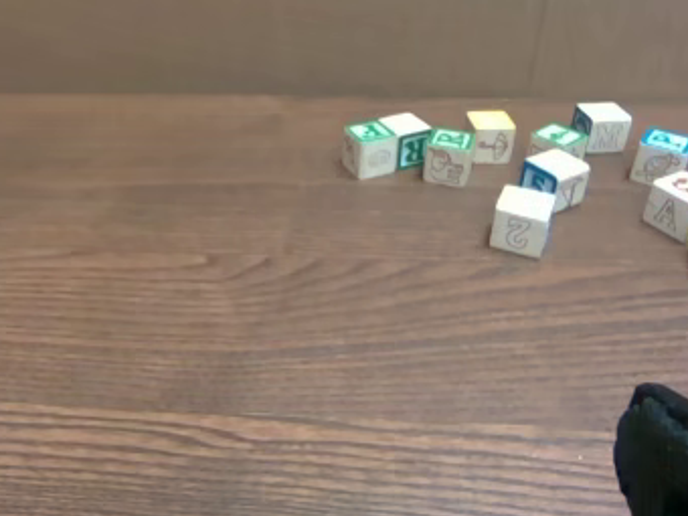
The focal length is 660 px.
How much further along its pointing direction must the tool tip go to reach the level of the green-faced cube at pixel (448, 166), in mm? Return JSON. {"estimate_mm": 351}
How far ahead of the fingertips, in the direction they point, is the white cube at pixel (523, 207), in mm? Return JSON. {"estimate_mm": 271}
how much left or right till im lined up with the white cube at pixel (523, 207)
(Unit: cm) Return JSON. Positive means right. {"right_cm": 15.1}
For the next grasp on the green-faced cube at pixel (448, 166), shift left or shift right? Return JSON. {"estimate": "right"}
